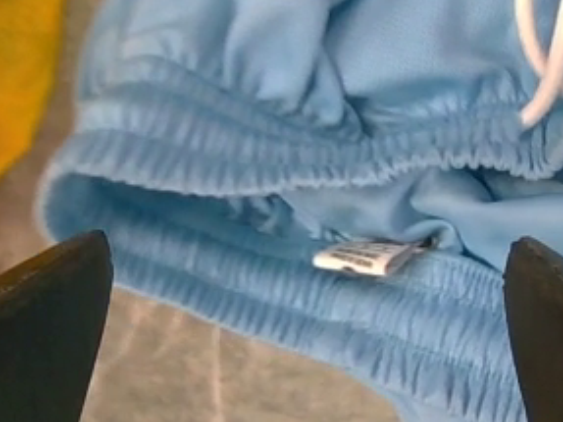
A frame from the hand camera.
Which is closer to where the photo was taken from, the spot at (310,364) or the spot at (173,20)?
the spot at (173,20)
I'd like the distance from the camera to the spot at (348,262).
249 millimeters
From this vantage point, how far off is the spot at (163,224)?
284 millimeters
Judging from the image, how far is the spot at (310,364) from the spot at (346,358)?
70 millimeters
